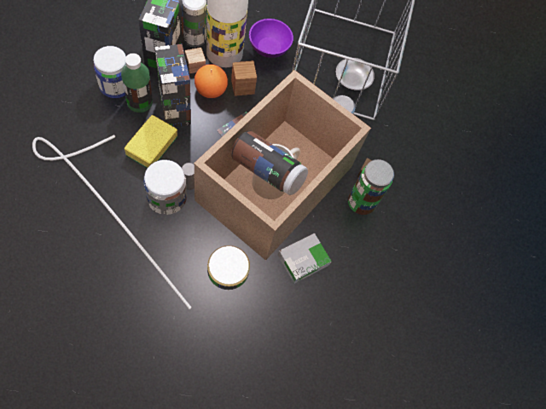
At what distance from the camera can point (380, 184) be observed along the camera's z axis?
1.159m

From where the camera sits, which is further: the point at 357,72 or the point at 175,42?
the point at 357,72

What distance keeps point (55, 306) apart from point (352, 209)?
2.093 feet

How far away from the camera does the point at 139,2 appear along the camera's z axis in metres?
1.463

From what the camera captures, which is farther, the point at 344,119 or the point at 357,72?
the point at 357,72

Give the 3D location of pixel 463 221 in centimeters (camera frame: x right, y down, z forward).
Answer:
(42.3, 3.9, 131.3)

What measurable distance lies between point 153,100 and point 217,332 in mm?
553

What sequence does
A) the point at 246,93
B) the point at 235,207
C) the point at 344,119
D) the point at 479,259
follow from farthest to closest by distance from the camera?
the point at 246,93
the point at 479,259
the point at 344,119
the point at 235,207

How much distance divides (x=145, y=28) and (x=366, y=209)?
0.610m

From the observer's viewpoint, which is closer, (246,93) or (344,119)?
(344,119)

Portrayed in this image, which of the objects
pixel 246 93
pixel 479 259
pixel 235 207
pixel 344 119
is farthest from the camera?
pixel 246 93

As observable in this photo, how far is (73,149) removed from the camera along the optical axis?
1279 millimetres

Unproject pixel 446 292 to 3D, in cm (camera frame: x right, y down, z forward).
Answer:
(36.4, 18.5, 124.1)

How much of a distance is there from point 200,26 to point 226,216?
1.541 ft

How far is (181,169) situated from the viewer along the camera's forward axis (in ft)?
3.869

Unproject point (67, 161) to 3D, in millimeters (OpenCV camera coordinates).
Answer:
(-437, -92, 1260)

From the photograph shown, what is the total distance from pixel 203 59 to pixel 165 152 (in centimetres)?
24.5

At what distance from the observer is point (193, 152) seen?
1308mm

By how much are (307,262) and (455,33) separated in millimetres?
767

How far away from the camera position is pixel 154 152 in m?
1.260

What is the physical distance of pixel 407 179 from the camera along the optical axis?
1342 mm

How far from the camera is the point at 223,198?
3.723 feet

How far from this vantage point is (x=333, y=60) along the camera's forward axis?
4.776 ft
